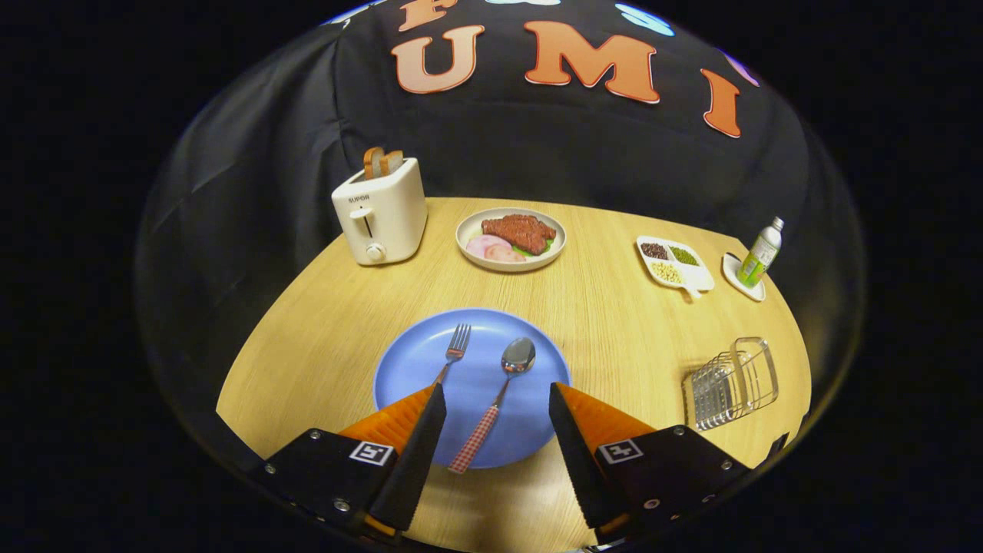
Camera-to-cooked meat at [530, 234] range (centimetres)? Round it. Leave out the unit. 43
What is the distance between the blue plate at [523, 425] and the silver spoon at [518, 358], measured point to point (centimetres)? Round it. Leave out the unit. 8
